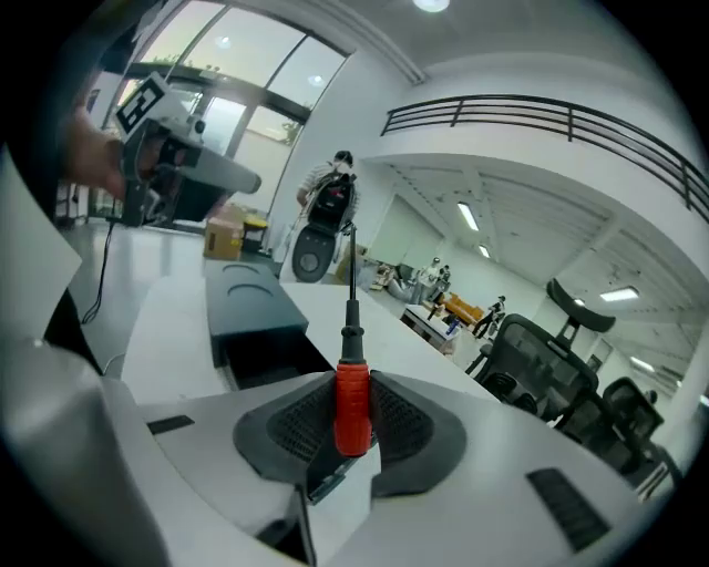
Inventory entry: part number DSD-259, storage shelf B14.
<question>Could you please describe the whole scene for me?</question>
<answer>A gripper holds a tool with a red handle and a dark shaft upright above a white table, with a dark box lying on the table. Behind it is a bright, high-ceilinged room with tall windows, office chairs on the right and a balcony with a dark railing above. A person wearing a dark backpack stands in the background, and a hand holds another device on the left.</answer>
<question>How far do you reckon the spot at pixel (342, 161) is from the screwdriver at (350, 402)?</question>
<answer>About 1.64 metres, straight-line.</answer>
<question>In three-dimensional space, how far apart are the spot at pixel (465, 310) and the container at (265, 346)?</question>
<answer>Close to 6.45 metres.</answer>
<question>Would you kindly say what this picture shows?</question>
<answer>It shows a wide-angle view of a gripper holding a red-handled tool over a white table in a large, bright workspace.</answer>
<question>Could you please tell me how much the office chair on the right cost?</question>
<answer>Sorry, the photo can't tell me that.</answer>
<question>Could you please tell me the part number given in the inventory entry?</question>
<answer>The part number is DSD-259.</answer>
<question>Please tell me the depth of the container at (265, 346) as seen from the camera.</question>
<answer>0.25 metres, roughly.</answer>
